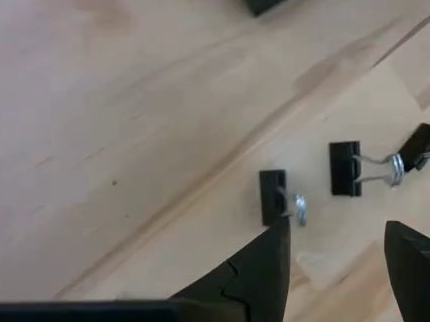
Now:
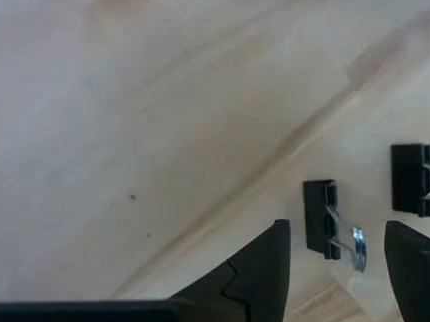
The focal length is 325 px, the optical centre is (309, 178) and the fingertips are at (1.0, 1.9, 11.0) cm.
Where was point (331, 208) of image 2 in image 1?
[282, 190]
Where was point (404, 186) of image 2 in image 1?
[339, 174]
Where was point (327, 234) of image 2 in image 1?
[278, 211]
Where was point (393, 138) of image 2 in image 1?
[331, 138]
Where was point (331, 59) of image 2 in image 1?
[282, 76]
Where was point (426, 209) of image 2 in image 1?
[355, 190]
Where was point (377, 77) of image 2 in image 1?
[318, 90]
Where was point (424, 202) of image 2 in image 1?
[354, 185]
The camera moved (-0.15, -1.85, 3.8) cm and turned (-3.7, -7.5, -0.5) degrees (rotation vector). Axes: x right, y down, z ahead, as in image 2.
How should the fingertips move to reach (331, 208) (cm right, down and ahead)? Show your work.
In image 1: (282, 190)
Lens distortion: small
With the camera's turn undone = (282, 190) rotated by (3.7, 7.5, 0.5) degrees = (325, 169)
Disparity in y = 169 - 208 = -39 px
Pixels from centre = 169 - 178 = -9 px
Depth = (focal length * move down - pixels from centre * move ahead) / disparity = (325 * (-1.85) - (-9) * 3.8) / (-39) = (-601.25 - (-34.2)) / (-39) = -567.05 / (-39) = 14.5 cm
Right of the camera = (x - centre x) * depth / focal length = (331 - 309) * 14.5 / 325 = 1.0 cm
Down from the camera = (y - centre y) * depth / focal length = (208 - 178) * 14.5 / 325 = 1.3 cm
From the fingertips = (right, down, depth) - fingertips = (1.0, 1.3, 14.5) - (1.0, 1.9, 11.0) = (0.0, -0.6, 3.5) cm
Is that point where the fingertips would close? no
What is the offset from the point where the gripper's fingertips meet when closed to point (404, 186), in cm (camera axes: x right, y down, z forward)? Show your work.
In image 1: (339, 174)
Lens distortion: small
With the camera's turn undone = (339, 174) rotated by (3.7, 7.5, 0.5) degrees = (383, 153)
Disparity in y = 153 - 186 = -33 px
Pixels from centre = 153 - 178 = -25 px
Depth = (focal length * move down - pixels from centre * move ahead) / disparity = (325 * (-1.85) - (-25) * 3.8) / (-33) = (-601.25 - (-95)) / (-33) = -506.25 / (-33) = 15.3 cm
Right of the camera = (x - centre x) * depth / focal length = (404 - 309) * 15.3 / 325 = 4.5 cm
Down from the camera = (y - centre y) * depth / focal length = (186 - 178) * 15.3 / 325 = 0.4 cm
From the fingertips = (right, down, depth) - fingertips = (4.5, 0.4, 15.3) - (1.0, 1.9, 11.0) = (3.5, -1.5, 4.3) cm
Is that point where the fingertips would close? no
